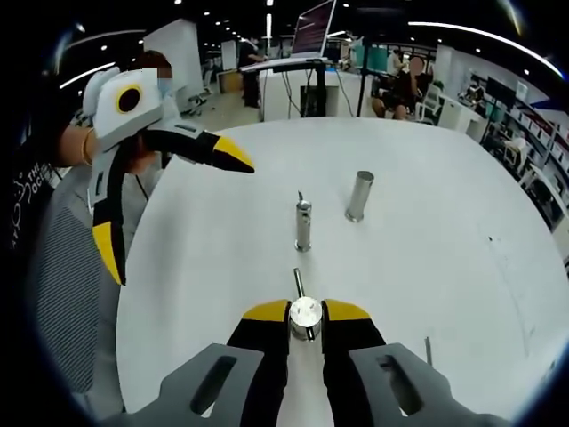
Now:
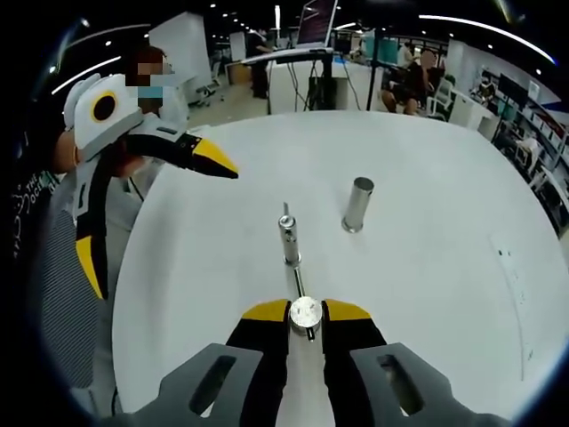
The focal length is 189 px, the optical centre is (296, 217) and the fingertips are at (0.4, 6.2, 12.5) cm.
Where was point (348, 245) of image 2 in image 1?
[351, 234]
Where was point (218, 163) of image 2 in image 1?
[237, 158]
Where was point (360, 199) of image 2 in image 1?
[362, 189]
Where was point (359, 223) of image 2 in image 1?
[360, 214]
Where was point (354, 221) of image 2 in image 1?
[356, 211]
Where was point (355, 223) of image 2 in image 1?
[357, 214]
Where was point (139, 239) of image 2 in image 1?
[146, 236]
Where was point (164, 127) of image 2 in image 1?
[182, 125]
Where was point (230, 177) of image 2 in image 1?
[247, 172]
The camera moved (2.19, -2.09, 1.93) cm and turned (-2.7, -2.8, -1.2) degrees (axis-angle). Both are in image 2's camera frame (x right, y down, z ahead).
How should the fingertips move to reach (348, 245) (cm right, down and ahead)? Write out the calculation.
Same point in image 1: (351, 234)
Lens distortion: too large to triangulate
Depth by eye: about 19.7 cm
Right of the camera: about 5.7 cm
Down from the camera: about 3.1 cm
Offset = (right, down, depth) - fingertips = (5.7, 3.1, 19.7) - (0.4, 6.2, 12.5) = (5.3, -3.1, 7.2) cm
If I closed now, would that point be between the fingertips? no
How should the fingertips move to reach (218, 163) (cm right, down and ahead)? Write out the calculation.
Same point in image 1: (237, 158)
Lens distortion: too large to triangulate
Depth by eye: about 14.3 cm
Right of the camera: about -6.5 cm
Down from the camera: about -4.5 cm
Offset = (right, down, depth) - fingertips = (-6.5, -4.5, 14.3) - (0.4, 6.2, 12.5) = (-6.9, -10.7, 1.8) cm
If I closed now, would that point be between the fingertips? no
